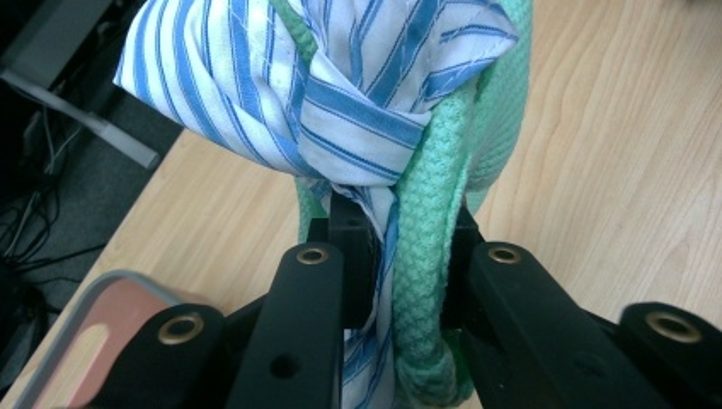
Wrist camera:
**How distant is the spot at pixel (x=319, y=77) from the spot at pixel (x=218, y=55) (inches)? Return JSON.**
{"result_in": 1.0}

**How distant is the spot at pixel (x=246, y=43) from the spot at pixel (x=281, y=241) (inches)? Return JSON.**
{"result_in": 11.3}

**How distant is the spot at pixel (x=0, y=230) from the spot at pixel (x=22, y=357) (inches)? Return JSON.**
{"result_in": 20.7}

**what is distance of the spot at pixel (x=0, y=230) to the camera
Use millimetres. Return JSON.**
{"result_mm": 1406}

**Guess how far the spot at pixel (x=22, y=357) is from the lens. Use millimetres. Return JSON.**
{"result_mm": 1197}

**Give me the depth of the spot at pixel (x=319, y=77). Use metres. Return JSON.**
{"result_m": 0.074}

